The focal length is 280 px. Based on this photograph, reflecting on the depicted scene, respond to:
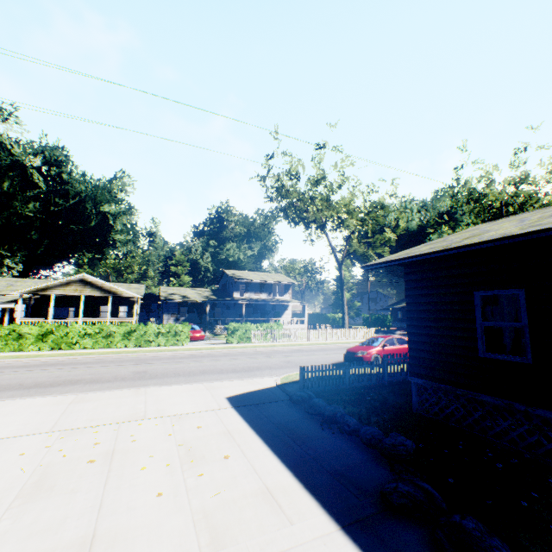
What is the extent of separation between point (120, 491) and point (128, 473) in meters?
0.54

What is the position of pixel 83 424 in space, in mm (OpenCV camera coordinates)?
(-5023, 3877, 7191)

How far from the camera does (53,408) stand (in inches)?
322

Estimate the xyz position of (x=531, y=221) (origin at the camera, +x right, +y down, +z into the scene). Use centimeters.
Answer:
(613, -131, 662)

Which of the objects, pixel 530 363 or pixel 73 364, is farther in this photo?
pixel 73 364

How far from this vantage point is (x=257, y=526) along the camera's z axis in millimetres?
3861

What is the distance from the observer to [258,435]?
6.73 metres

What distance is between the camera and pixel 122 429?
6.97 meters

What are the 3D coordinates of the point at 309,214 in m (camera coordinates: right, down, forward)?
(4.18, -7.77, 34.78)

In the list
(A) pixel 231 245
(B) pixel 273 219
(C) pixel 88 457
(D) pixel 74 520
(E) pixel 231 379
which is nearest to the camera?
(D) pixel 74 520

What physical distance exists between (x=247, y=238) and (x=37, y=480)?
62.4m

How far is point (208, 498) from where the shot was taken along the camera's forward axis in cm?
441

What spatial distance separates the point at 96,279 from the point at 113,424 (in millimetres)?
26560

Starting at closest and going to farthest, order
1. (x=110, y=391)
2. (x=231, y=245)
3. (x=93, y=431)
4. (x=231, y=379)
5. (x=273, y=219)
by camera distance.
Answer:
(x=93, y=431)
(x=110, y=391)
(x=231, y=379)
(x=231, y=245)
(x=273, y=219)

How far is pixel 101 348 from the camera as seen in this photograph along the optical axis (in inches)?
854

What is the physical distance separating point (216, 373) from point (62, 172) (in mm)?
58672

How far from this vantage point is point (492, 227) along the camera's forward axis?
848 cm

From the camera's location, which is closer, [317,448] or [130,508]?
[130,508]

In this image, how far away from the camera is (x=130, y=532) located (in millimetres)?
3729

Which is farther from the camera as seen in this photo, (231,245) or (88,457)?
(231,245)

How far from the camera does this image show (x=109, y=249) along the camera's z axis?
68.1 metres

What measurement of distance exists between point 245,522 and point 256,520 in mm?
161

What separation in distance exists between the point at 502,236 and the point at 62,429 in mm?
10873
